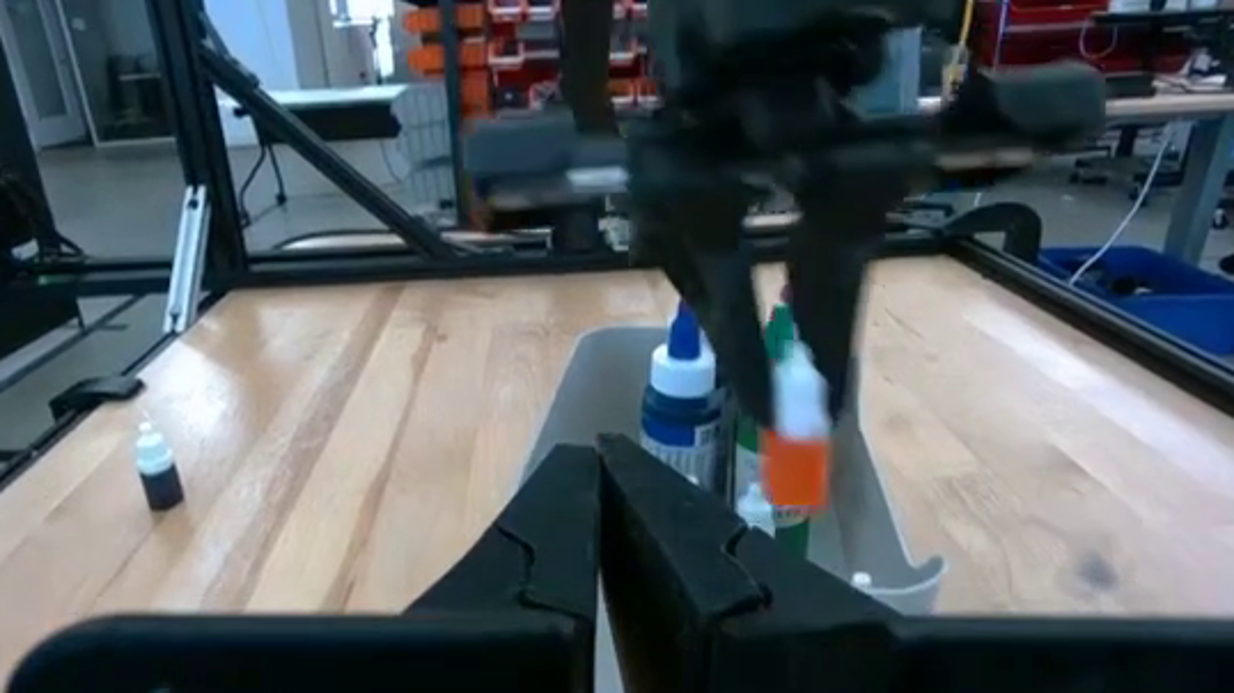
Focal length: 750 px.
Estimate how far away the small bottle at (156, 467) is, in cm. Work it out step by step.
True size ≈ 4.9 cm
Edges: (141, 422), (169, 507)
Size in the image = √((169 - 141)² + (507 - 422)²) = 89 px
Depth = focal length · true size / size in the image = 750 · 4.9 / 89 = 41.3 cm
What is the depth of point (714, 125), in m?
0.220
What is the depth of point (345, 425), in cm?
48.5
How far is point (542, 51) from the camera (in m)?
2.136
